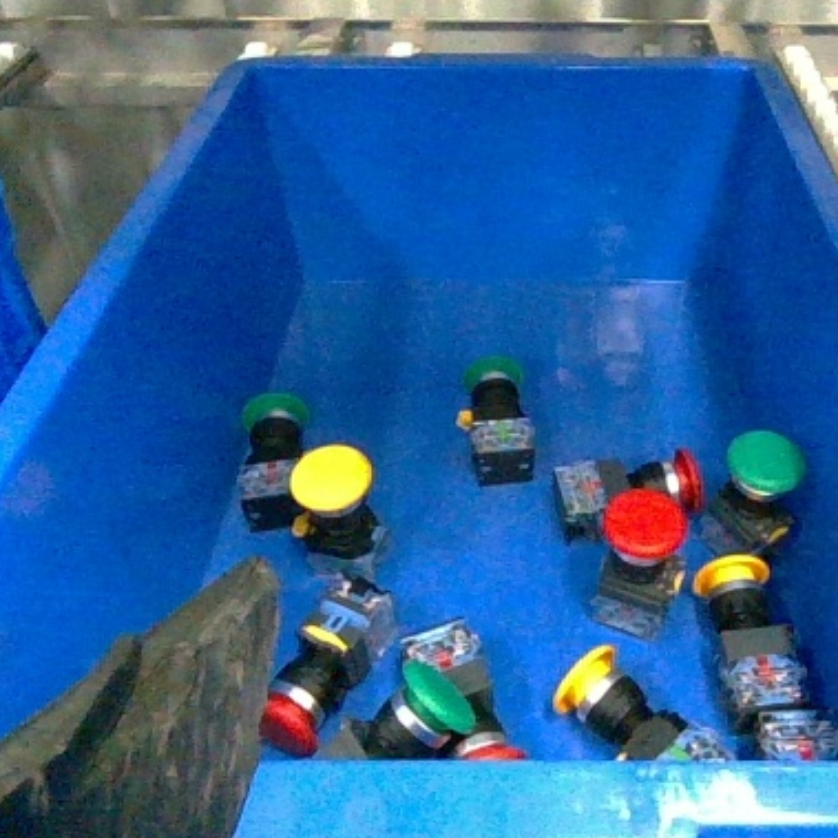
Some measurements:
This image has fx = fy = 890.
What's the left-right separation from the fingertips to the red button?
Answer:
1.4 inches to the right
In the direction the gripper is pointing, how far off is the red button?
Answer:
10.0 inches
